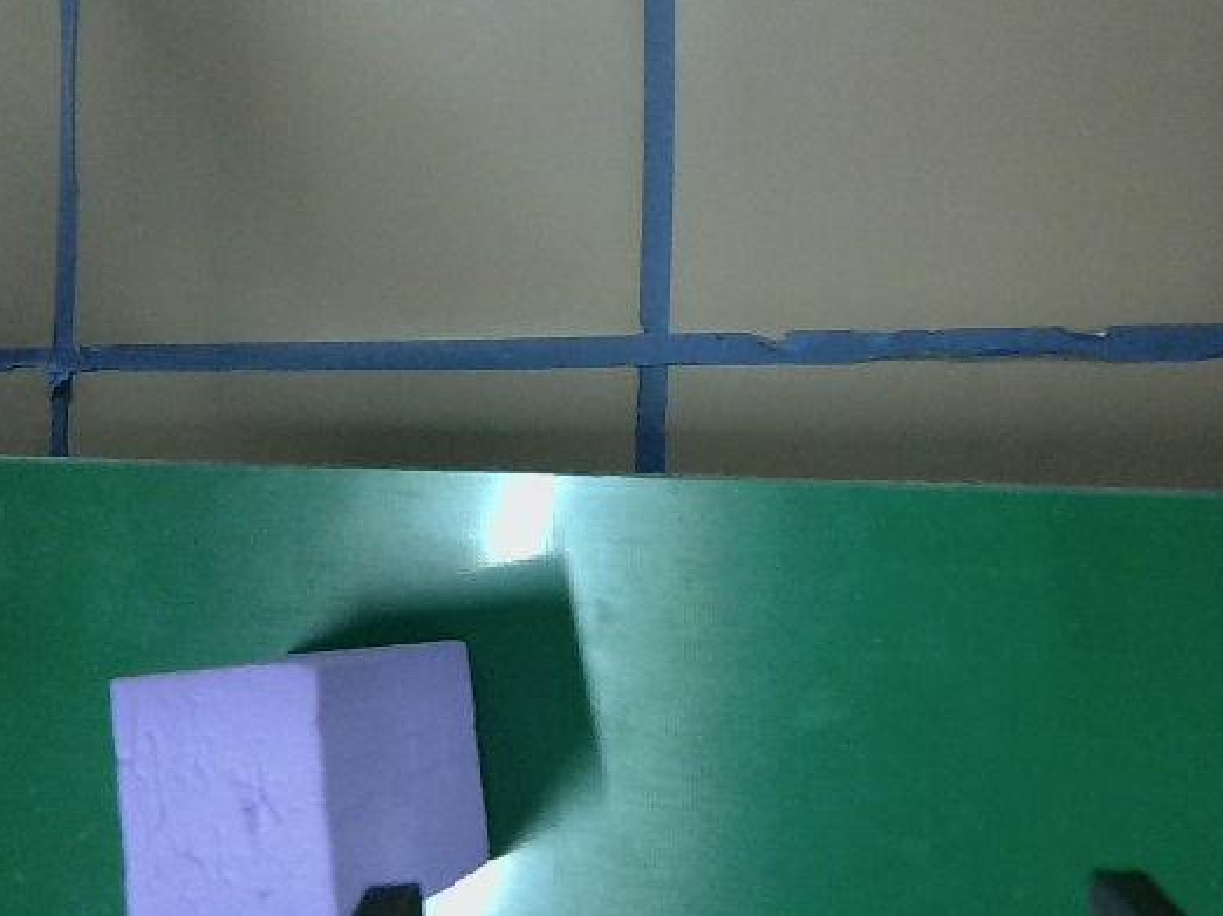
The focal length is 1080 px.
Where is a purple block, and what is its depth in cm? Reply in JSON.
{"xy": [284, 785], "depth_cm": 23.6}
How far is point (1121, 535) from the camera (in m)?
0.23
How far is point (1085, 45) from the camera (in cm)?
29.5
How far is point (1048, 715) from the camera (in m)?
0.24
